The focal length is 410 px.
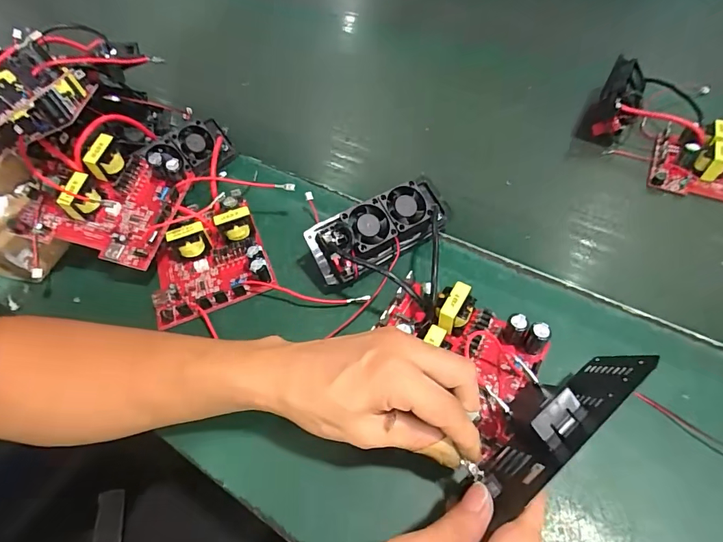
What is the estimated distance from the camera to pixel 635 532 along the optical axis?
25.8 centimetres

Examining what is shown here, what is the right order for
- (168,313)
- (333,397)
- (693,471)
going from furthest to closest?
(168,313), (693,471), (333,397)

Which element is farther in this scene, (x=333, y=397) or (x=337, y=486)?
(x=337, y=486)

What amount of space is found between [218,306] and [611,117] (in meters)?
0.497

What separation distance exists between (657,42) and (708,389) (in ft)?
3.045

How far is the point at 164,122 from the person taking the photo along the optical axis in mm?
543

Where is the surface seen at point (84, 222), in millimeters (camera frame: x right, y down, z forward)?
(-256, -45, 383)

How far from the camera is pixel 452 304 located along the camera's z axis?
1.073 feet

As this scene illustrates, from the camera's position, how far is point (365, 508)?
10.76 inches

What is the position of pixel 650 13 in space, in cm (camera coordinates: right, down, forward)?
(60.3, -53.9, 86.6)

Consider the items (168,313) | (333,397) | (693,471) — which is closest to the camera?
(333,397)

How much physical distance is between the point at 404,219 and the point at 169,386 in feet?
0.753

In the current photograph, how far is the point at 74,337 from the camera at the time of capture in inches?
11.40

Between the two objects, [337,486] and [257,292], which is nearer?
[337,486]

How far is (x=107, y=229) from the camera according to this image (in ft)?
1.264

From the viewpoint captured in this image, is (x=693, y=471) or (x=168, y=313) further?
(x=168, y=313)

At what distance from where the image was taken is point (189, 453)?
305 mm

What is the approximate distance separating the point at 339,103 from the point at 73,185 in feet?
4.265

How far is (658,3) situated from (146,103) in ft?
3.210

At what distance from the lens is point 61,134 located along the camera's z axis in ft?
1.301

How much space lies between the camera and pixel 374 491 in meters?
0.279

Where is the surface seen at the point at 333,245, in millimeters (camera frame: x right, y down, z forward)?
(-25, -22, 361)

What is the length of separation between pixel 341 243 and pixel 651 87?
0.475 meters
